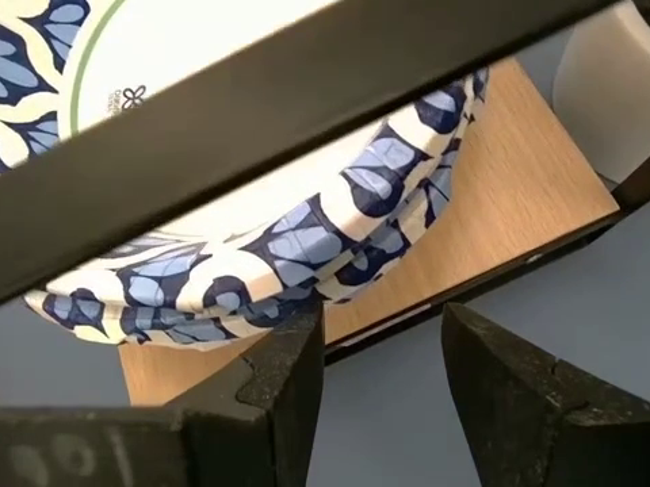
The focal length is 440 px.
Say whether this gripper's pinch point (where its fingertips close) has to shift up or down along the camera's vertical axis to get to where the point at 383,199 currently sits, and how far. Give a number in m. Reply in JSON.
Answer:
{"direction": "up", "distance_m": 0.030}

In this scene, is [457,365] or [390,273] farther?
[390,273]

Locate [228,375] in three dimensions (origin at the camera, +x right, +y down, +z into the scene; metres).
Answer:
(-0.015, 0.021, 0.070)

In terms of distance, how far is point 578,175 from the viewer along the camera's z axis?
161 mm

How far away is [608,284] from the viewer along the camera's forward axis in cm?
19.0

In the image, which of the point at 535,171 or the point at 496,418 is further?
the point at 535,171

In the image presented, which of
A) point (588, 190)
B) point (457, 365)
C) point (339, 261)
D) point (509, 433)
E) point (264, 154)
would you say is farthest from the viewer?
point (588, 190)

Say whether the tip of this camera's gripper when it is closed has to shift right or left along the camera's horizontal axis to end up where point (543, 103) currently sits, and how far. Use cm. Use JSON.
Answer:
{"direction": "right", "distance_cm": 7.3}

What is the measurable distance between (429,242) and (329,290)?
62mm

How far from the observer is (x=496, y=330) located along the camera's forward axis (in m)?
0.085

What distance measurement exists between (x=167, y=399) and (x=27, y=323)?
16.2 cm

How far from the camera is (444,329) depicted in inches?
3.90

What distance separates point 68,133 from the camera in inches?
6.81

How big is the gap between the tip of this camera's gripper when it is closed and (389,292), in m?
0.059

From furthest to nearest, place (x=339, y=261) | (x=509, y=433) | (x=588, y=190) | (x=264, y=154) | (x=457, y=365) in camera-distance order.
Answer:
(x=588, y=190)
(x=339, y=261)
(x=457, y=365)
(x=509, y=433)
(x=264, y=154)

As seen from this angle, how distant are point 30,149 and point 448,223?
6.16 inches

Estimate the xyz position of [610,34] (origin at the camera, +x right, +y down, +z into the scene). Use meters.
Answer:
(0.103, -0.075, 0.154)

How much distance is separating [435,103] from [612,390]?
0.075 metres

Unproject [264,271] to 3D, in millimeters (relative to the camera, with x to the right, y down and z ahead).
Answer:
(-14, 7, 107)

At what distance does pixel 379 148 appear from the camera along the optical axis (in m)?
0.110

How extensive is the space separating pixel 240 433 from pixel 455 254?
13.0 centimetres

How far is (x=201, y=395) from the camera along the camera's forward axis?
0.208 feet

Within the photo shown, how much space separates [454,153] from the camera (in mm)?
119

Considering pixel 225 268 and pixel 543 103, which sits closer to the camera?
pixel 225 268

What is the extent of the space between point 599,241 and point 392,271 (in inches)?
4.12

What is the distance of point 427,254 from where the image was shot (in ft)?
0.548

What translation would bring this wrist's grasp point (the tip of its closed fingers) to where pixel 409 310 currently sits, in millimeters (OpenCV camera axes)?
(17, 5, 57)
